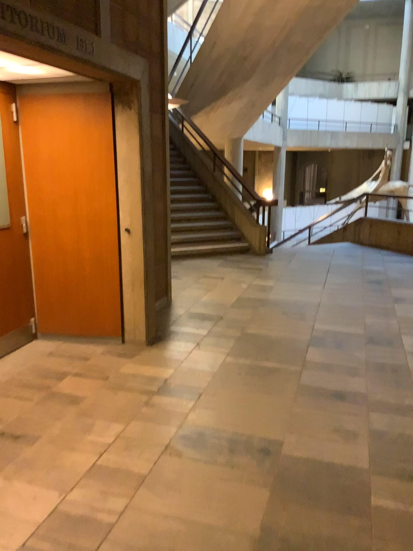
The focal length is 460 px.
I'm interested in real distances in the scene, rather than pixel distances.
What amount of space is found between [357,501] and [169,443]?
1007 mm

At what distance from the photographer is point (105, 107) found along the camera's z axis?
11.6ft

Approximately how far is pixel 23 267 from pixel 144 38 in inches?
88.7

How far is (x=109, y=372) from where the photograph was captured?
3.47 metres

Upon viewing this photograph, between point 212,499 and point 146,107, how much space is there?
2819mm

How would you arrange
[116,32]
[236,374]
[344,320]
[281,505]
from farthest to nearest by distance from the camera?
1. [344,320]
2. [116,32]
3. [236,374]
4. [281,505]

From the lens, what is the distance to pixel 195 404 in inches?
118

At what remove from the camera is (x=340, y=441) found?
2.60 m

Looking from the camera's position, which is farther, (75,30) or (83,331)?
(83,331)

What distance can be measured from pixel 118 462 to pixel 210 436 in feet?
1.78

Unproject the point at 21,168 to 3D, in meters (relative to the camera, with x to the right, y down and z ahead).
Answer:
(-1.46, -0.81, 3.67)

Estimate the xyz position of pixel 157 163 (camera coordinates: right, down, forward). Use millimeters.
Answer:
(-396, -862, 3762)

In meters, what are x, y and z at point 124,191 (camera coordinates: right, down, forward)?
(-0.64, -0.61, 3.64)

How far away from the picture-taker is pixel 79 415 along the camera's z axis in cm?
287

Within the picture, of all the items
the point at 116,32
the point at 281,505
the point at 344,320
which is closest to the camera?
the point at 281,505

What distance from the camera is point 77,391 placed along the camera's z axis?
3.17 m

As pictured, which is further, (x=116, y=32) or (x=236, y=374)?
(x=116, y=32)

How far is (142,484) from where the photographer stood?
7.37 ft

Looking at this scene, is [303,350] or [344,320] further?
[344,320]

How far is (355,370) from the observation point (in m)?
3.49

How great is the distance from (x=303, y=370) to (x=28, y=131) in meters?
2.82

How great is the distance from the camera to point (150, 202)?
3748 mm

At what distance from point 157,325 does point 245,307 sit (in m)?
1.28
